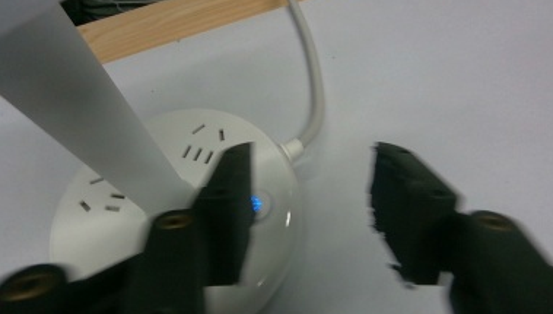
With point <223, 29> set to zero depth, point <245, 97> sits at -4 cm.
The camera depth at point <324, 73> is 22 cm.
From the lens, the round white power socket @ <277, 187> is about 15 cm away.
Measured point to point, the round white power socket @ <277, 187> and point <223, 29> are 16 cm apart.
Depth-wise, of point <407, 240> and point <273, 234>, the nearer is point <407, 240>.
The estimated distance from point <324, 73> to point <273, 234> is 13 cm.
